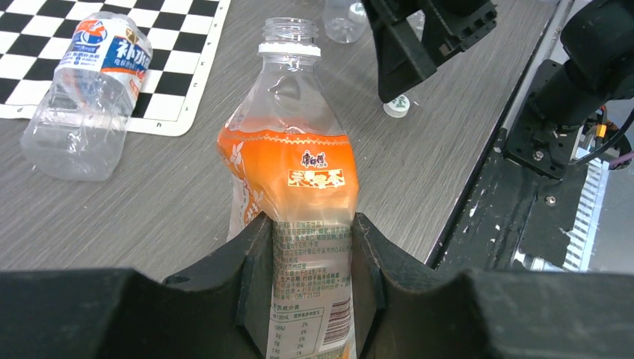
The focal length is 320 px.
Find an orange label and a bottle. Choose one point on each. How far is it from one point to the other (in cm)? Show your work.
Orange label: at (294, 168), depth ~ 12.6 cm
Bottle: at (73, 137), depth ~ 27.1 cm
Gap in the image plane ~ 20.0 cm
Depth gap = 27.1 - 12.6 = 14.5 cm
Total distance = sqrt(gap in the image plane**2 + depth gap**2) = sqrt(20.0**2 + 14.5**2) = 24.7 cm
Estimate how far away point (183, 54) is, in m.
0.408
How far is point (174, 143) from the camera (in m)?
0.345
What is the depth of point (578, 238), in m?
0.332
